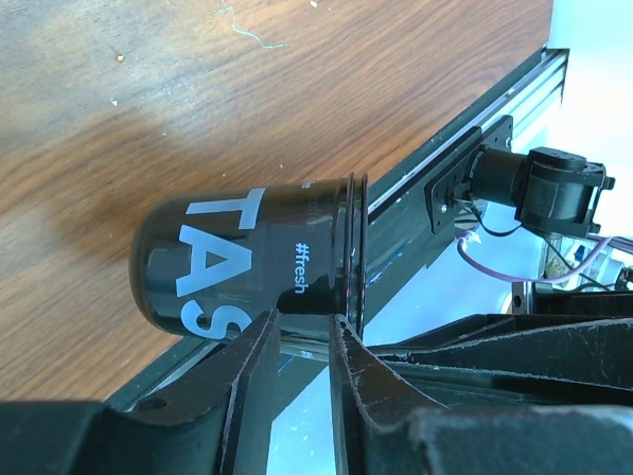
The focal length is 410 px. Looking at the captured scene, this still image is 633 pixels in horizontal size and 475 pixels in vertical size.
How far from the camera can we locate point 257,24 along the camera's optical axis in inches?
10.17

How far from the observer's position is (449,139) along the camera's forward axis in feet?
1.55

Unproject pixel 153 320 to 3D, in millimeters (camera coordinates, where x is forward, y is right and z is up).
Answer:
(180, -71, -36)

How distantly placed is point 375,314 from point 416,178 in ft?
0.51

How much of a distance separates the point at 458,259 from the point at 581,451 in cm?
58.0

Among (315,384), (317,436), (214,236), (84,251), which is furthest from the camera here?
(317,436)

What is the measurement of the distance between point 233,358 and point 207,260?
74 millimetres

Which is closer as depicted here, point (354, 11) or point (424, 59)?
point (354, 11)

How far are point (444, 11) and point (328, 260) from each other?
1.139 ft

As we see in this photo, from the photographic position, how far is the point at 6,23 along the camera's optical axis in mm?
178

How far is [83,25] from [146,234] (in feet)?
0.35

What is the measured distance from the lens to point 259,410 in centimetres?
11.1

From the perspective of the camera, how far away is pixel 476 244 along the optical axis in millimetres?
603

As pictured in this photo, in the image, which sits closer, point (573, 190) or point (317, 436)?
point (573, 190)

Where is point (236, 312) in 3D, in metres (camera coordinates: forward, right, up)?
(0.161, -0.031, -0.029)

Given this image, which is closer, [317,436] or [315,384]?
[315,384]

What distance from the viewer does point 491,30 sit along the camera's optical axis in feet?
1.51

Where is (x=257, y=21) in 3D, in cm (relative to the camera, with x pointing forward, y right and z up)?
(25.8, -3.7, 13.3)

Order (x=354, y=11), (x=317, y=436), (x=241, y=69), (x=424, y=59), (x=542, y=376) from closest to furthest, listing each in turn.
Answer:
(x=542, y=376) → (x=241, y=69) → (x=354, y=11) → (x=424, y=59) → (x=317, y=436)

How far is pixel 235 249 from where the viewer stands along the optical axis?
0.16 meters

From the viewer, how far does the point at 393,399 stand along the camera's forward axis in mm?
71

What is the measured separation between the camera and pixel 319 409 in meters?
0.44

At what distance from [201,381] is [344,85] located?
11.41 inches
